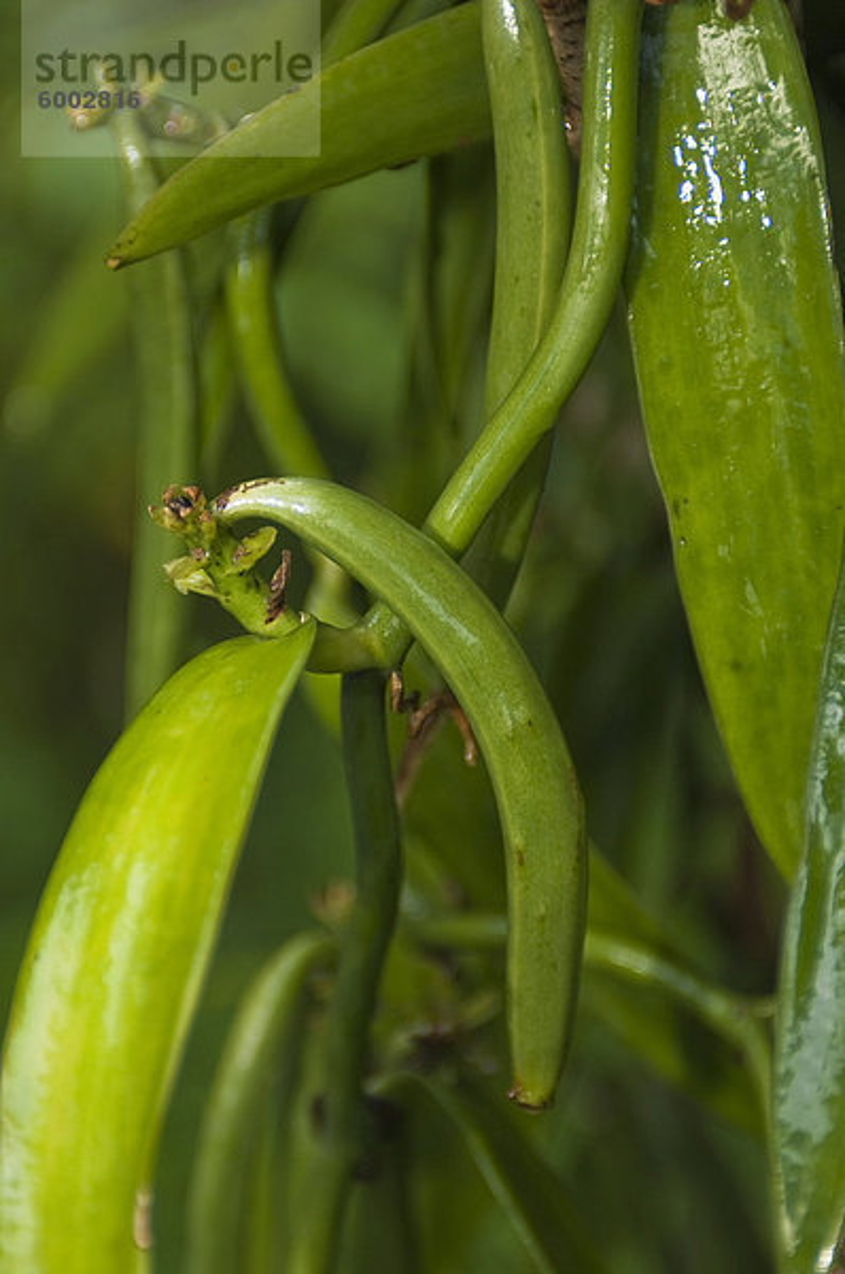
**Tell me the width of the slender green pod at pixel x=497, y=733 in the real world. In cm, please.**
1.3

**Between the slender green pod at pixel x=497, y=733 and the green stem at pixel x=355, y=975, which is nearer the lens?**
slender green pod

